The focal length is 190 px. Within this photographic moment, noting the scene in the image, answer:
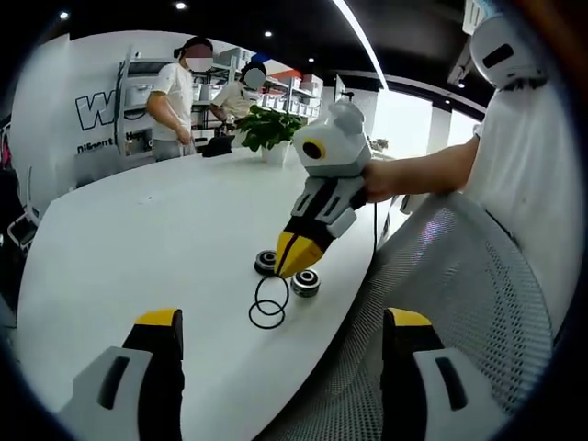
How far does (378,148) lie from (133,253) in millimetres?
4616

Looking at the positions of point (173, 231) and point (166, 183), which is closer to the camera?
point (173, 231)

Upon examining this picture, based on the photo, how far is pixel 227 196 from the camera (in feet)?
1.754

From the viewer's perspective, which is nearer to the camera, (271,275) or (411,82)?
(271,275)

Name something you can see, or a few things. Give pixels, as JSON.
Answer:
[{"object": "mesh chair", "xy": [433, 304]}]

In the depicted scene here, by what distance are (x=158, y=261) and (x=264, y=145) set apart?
0.763 metres

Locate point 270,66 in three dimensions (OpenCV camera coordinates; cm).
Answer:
(-43.0, -339.6, 318.8)

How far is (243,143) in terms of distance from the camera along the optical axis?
2.950ft

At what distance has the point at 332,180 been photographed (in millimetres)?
221

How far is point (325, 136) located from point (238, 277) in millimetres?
221

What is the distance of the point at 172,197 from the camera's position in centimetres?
49.9

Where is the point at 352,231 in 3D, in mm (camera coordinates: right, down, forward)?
(141, 17, 427)

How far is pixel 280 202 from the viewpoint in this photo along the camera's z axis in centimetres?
52.7

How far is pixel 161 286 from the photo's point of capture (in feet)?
0.752

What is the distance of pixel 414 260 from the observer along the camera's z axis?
24.6 cm

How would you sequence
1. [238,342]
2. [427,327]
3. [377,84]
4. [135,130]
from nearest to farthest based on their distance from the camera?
[427,327], [238,342], [135,130], [377,84]

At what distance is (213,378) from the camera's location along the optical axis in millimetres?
139

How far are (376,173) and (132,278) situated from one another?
1.264 feet
